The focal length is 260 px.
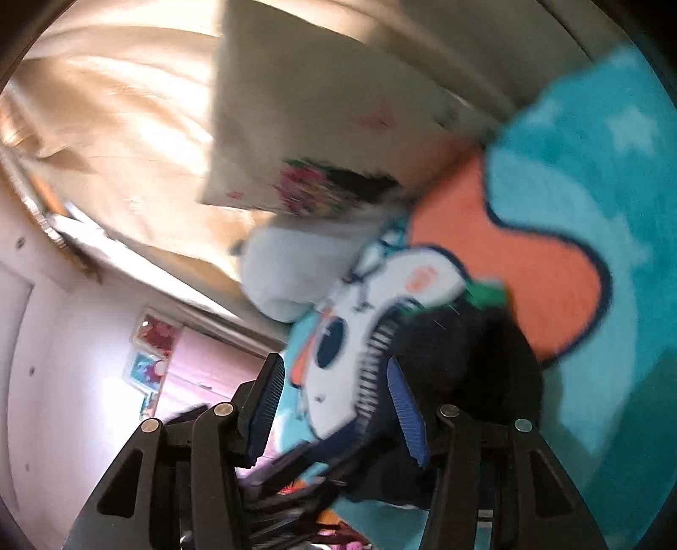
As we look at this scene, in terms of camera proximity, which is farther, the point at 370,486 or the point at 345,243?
the point at 345,243

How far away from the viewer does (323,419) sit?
314mm

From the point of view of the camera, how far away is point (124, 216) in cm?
44.3

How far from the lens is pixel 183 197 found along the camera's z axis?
0.46 metres

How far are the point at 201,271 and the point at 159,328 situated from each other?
174.4 cm

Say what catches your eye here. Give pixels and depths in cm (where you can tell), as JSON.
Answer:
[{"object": "teal blanket", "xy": [593, 237]}, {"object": "pink dresser", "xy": [203, 372], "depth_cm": 169.8}, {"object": "pants", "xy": [466, 364]}]

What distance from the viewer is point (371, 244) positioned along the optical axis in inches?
16.14

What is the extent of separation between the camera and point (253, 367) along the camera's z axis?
1.84m

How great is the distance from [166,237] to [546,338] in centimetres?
65.4

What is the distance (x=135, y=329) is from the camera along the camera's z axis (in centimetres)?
181.3

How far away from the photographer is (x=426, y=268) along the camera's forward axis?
10.09 inches

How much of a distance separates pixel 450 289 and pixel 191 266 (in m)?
0.66

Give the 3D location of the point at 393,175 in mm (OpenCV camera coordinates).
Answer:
(69, -135, 280)

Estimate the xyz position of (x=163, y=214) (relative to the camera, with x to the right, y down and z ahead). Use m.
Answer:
(-0.368, -0.163, 0.453)

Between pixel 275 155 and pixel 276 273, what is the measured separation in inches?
9.90

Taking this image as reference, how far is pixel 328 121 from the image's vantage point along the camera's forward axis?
21.3 cm

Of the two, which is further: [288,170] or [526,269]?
[288,170]

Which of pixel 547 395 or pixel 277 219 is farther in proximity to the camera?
pixel 277 219
